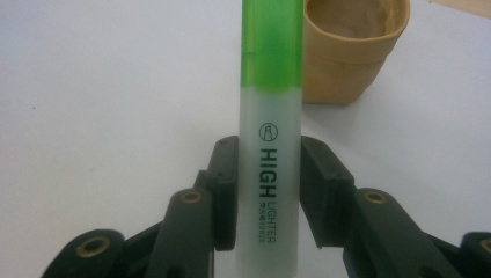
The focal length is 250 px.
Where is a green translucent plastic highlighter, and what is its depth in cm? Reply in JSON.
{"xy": [271, 16], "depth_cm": 8.2}
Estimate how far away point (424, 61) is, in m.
0.229
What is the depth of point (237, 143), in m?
0.095
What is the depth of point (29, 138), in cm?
21.3
